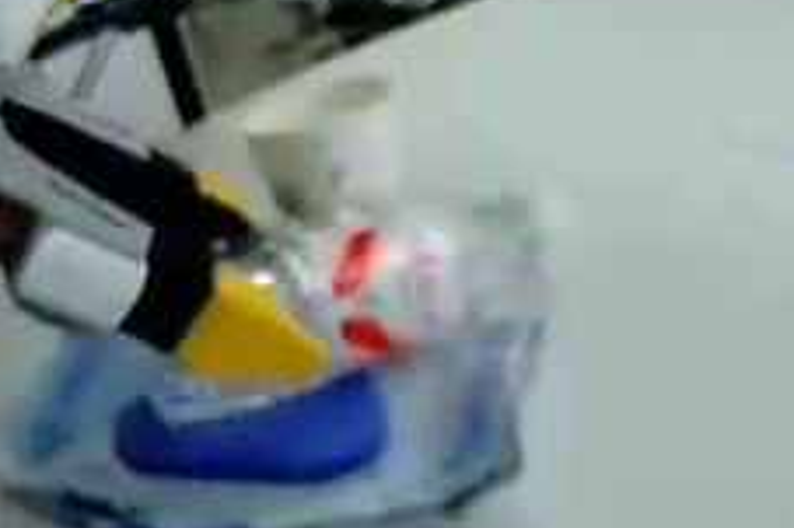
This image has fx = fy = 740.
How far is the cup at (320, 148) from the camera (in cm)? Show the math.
Real size ≈ 6.4 cm
Edges: (256, 163), (400, 131)
Size in the image = √((400 − 256)² + (163 − 131)²) = 148 px
Distance = focal length × real size / size in the image = 740 × 6.4 / 148 = 32.0 cm
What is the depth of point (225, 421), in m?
0.26
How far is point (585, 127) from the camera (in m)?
0.45
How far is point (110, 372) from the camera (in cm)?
30.2
